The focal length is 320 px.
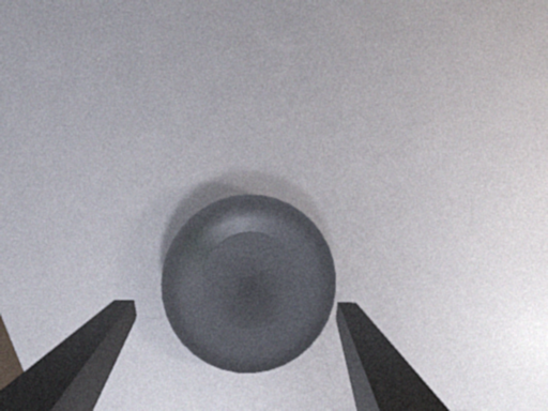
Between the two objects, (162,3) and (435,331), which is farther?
(162,3)

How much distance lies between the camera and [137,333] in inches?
15.15

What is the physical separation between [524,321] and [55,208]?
61.5 cm

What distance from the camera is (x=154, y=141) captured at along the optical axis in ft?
1.402

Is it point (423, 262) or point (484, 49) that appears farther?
point (484, 49)

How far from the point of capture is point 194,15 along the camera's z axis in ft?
1.520

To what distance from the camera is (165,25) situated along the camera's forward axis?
45.8 cm

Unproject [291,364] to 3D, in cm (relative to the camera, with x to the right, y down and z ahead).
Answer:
(2.1, 19.2, 38.8)

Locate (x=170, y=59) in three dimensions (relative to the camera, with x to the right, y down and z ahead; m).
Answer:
(-0.144, -0.204, 0.449)

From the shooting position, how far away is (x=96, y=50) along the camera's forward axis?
446mm

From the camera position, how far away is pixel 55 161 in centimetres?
41.6

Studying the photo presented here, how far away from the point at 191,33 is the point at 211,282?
34.7 cm

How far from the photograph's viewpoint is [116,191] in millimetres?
413

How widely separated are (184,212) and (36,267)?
18.7cm

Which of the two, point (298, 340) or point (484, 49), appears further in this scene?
point (484, 49)

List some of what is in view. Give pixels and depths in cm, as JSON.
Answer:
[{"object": "plate", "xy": [248, 284], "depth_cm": 39.8}]

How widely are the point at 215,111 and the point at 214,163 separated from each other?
73 mm

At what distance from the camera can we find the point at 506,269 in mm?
423
